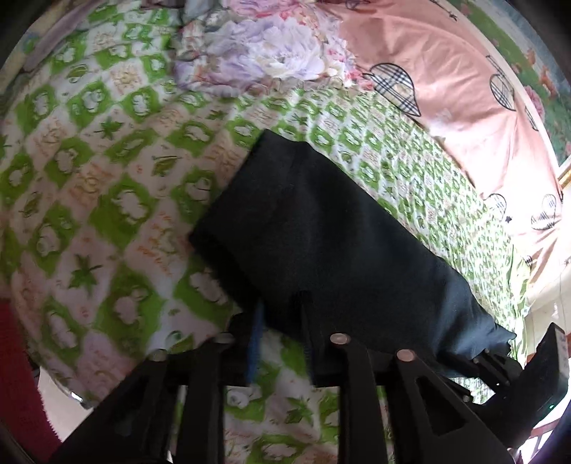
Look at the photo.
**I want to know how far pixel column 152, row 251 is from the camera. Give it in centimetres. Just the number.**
11.8

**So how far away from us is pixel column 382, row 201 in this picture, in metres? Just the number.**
0.272

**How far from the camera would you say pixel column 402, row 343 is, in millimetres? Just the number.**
156

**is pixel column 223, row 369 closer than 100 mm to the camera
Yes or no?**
Yes.

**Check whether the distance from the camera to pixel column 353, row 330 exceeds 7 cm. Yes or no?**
Yes.

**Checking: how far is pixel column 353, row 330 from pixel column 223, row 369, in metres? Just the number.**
0.113

